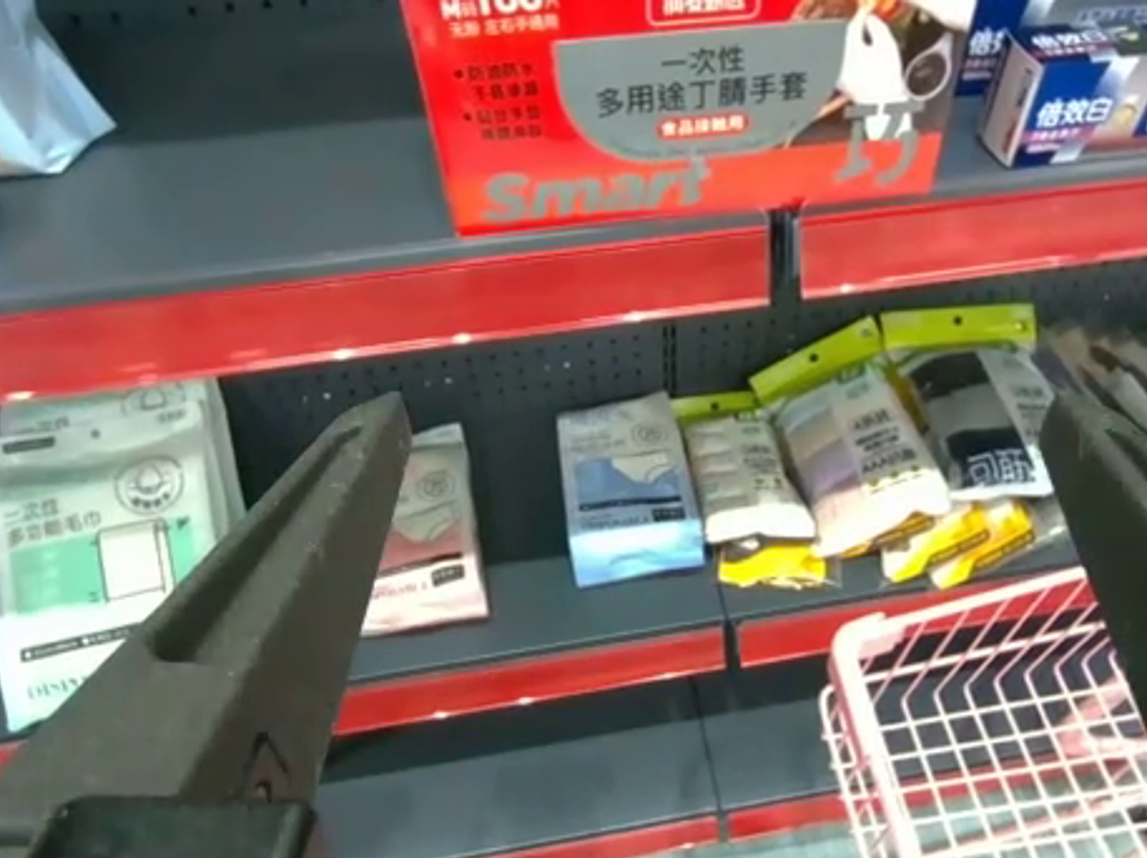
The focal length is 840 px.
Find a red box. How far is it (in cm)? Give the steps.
Position in the image: (623, 109)
Edge pixels: (430, 116), (947, 116)
Span in pixels = 947 − 430 = 517 px
Actual span ≈ 22.5 cm
Distance from the camera = focal length × actual span ÷ span in pixels = 840 × 22.5 ÷ 517 = 36.6 cm
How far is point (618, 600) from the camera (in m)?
0.729
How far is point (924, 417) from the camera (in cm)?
76.6
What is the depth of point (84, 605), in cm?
67.4
